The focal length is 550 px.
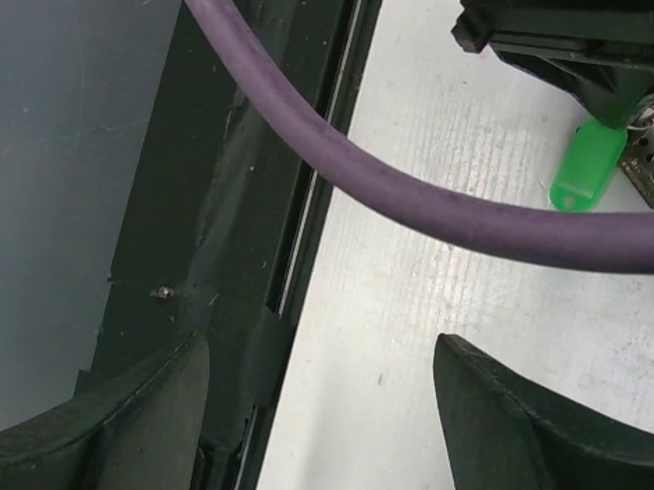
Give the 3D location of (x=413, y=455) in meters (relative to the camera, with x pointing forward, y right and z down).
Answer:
(0.272, 0.044, 0.108)

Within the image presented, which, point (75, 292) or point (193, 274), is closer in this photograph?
point (193, 274)

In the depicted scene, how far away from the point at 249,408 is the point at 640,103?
0.822ft

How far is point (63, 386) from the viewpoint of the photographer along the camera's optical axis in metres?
0.389

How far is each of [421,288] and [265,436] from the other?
0.128m

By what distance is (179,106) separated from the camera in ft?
1.271

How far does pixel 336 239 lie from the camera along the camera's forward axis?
315 millimetres

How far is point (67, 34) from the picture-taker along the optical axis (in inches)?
18.07

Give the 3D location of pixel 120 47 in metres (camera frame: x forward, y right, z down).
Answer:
(0.427, -0.159, -0.151)

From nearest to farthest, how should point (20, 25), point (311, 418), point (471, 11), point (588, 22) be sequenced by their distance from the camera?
point (588, 22)
point (471, 11)
point (311, 418)
point (20, 25)

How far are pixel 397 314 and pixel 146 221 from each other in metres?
0.194

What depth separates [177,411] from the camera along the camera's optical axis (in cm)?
11.9

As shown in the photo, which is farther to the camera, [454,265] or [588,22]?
[454,265]

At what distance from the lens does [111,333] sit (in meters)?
0.376

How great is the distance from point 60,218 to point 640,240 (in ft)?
1.423

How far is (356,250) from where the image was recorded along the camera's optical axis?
309 millimetres

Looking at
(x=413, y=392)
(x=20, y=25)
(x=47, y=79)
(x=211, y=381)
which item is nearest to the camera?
(x=413, y=392)

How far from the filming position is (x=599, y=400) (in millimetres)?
241

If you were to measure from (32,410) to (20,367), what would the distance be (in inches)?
1.44

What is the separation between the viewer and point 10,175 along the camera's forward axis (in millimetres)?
460

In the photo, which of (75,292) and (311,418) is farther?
(75,292)

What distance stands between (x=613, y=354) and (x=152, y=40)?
36.9cm

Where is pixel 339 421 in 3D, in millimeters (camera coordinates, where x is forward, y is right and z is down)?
(293, 7, 96)
